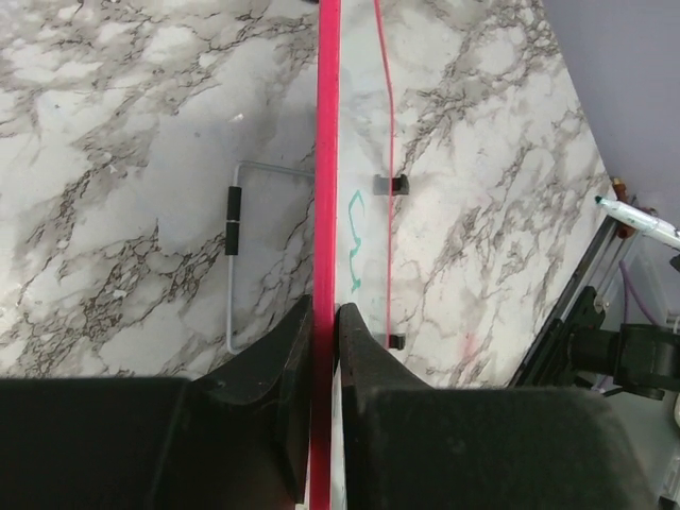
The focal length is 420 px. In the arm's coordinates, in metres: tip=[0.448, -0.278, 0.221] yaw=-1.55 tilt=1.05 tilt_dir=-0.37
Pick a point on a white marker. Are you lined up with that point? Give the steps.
White marker: pixel (652, 227)
Spot straight below the gripper: (189, 297)
Error right in the image ≈ 0.162 m
Error up in the image ≈ 0.038 m
Image right, in the arm's axes = (cos(yaw), sin(yaw)) = (cos(-1.55), sin(-1.55)) = (0.021, -1.000)
Image up, in the arm's axes = (-sin(yaw), cos(yaw)) = (1.000, 0.021)
Move = error right × image right + error up × image up = 0.162 × (0.021, -1.000) + 0.038 × (1.000, 0.021) = (0.041, -0.161) m
New position = tip + move = (0.448, -0.278) + (0.041, -0.161) = (0.489, -0.439) m
Distance to move = √(0.041² + (-0.161)²) = 0.166 m
Lined up (within 0.02 m)? 0.166 ≥ 0.02, so no
